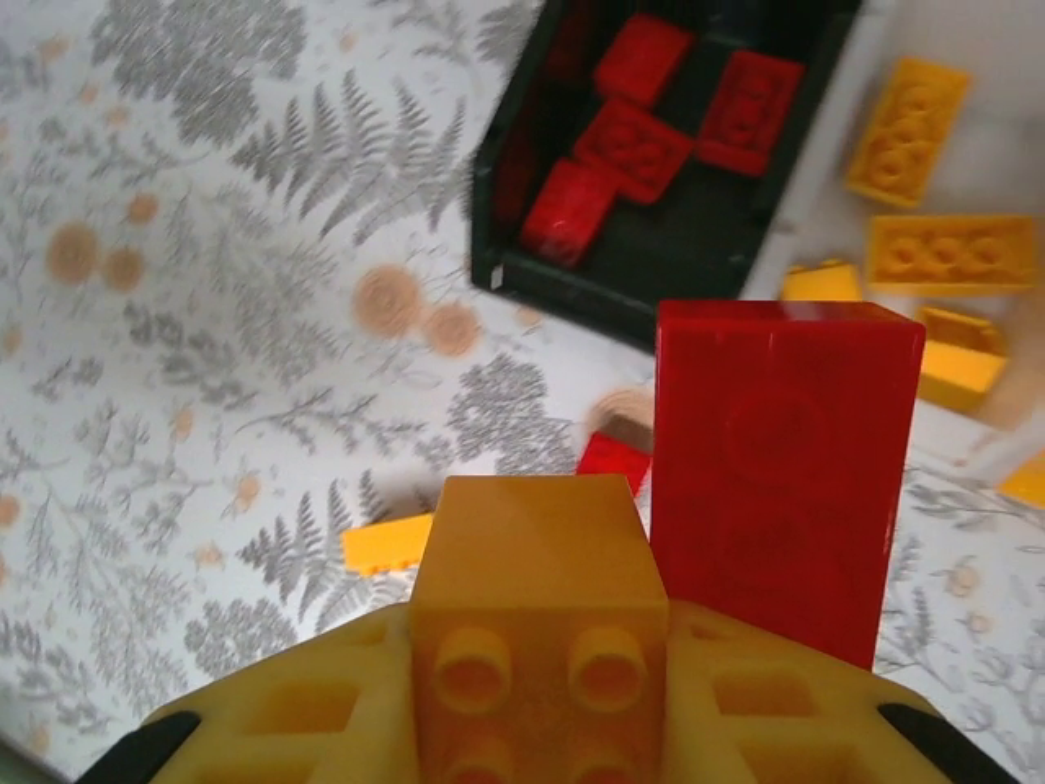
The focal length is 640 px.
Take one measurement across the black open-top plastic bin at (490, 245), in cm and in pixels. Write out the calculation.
Real span ~ 12.0 cm
Opposite edges: (513, 72), (786, 194)
Span in pixels = sqrt((786 - 513)**2 + (194 - 72)**2) = 299 px
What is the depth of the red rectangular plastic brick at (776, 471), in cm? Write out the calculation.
Real span ~ 3.4 cm
Opposite edges: (653, 452), (900, 491)
Span in pixels = sqrt((900 - 653)**2 + (491 - 452)**2) = 250 px
Distance = focal length * real span / span in pixels = 640 * 3.4 / 250 = 8.7 cm
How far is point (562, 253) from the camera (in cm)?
31.0
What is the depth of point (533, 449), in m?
0.32
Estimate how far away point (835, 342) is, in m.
0.08
